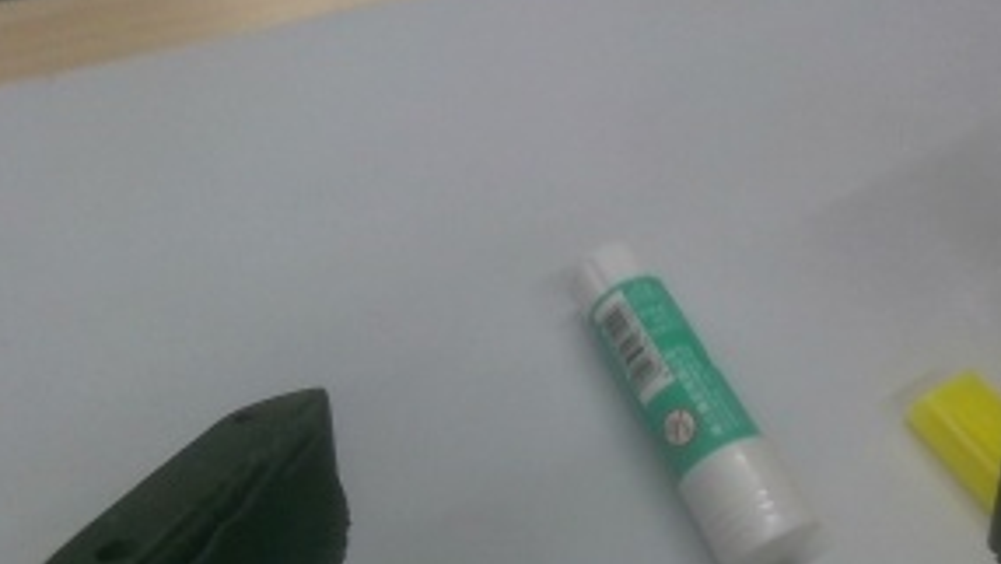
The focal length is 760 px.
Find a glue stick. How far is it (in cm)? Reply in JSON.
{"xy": [736, 488], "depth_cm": 18.0}
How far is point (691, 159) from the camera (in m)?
0.276
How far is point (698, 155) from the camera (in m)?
0.277
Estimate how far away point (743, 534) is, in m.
0.178
